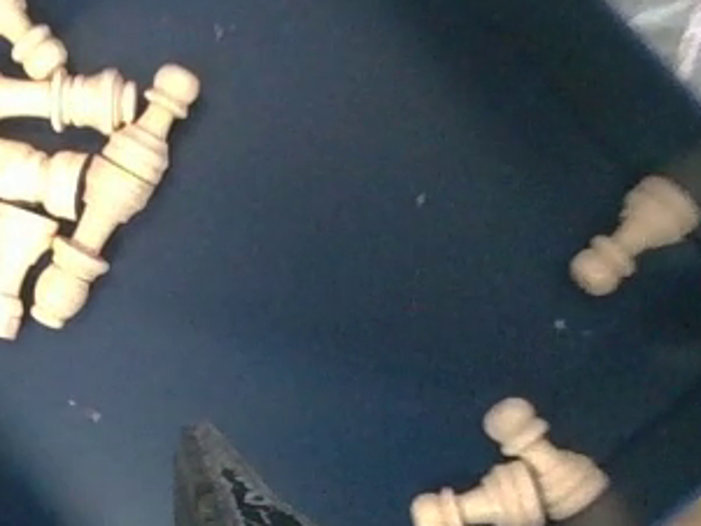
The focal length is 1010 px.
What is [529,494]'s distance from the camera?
23.6 cm

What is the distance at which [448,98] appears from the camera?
25.3cm

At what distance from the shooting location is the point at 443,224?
0.825 feet

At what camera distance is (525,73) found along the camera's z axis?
0.824 feet

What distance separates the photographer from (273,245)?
0.248 meters

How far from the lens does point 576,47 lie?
0.222 meters

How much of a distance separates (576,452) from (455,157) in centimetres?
7.5

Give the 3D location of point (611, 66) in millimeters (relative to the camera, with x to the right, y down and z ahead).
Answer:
(49, -38, 216)

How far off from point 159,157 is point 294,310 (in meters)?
0.050

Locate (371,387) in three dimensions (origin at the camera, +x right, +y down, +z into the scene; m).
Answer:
(0.004, 0.030, 0.248)

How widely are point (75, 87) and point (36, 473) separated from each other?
0.096 meters

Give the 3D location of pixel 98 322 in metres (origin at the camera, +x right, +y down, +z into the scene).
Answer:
(-0.062, 0.015, 0.244)

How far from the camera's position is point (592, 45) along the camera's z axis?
0.707 ft

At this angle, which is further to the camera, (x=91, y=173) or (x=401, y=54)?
(x=401, y=54)

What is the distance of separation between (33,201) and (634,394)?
148 mm

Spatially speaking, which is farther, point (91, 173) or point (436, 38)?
point (436, 38)

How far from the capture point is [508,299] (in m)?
0.252

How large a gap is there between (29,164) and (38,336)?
4.4cm

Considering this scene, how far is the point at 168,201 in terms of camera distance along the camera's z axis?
0.247 metres

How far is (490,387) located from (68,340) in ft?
0.335
